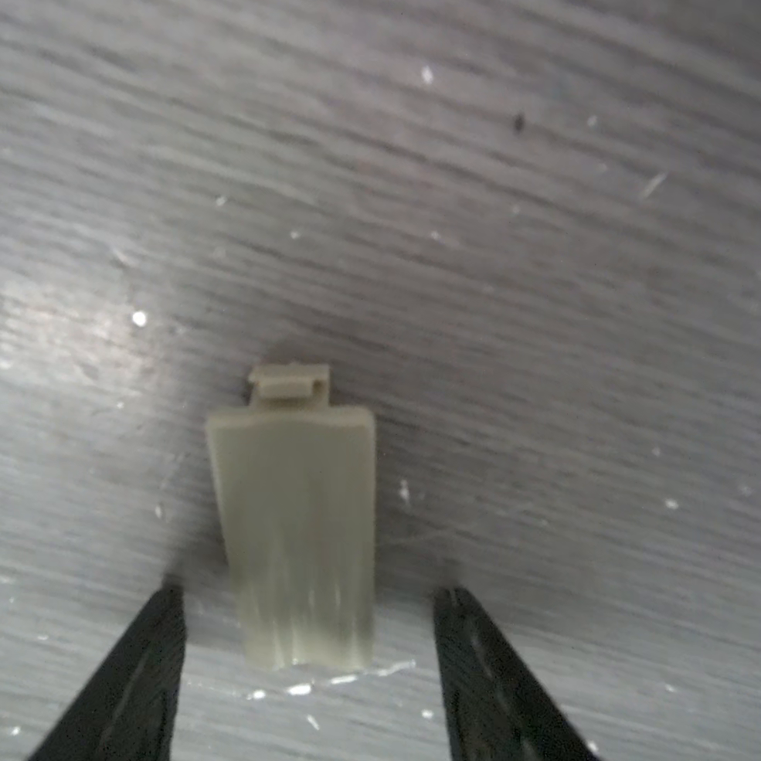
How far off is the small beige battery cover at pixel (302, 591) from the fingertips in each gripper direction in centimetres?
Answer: Left by 0.1 centimetres; up by 1.3 centimetres; back by 0.5 centimetres.
